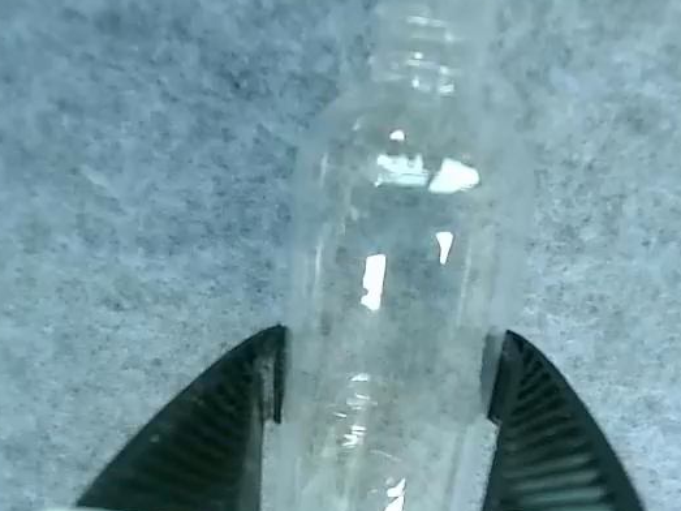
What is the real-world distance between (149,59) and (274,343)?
59 mm

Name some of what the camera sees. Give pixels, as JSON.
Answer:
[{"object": "capless clear bottle", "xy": [396, 250]}]

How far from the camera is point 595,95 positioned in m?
0.11

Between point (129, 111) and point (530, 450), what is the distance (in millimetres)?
96

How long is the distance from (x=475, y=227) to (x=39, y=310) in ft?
0.32

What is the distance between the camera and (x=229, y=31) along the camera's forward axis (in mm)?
111

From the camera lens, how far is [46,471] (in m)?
0.15

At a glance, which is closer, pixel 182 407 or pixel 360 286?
pixel 182 407

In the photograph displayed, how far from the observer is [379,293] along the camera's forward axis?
0.12 metres

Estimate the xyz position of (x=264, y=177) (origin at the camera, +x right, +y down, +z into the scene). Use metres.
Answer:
(-0.016, -0.016, 0.122)

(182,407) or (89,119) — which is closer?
(182,407)

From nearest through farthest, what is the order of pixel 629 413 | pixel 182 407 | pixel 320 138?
pixel 182 407 → pixel 320 138 → pixel 629 413

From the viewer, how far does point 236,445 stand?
0.09 meters

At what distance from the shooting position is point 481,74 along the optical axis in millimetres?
112

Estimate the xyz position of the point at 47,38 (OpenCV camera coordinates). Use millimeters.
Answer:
(-55, -41, 113)

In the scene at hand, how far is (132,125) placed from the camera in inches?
4.67

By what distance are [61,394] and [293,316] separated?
0.06 metres

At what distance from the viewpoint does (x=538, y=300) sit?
0.13m
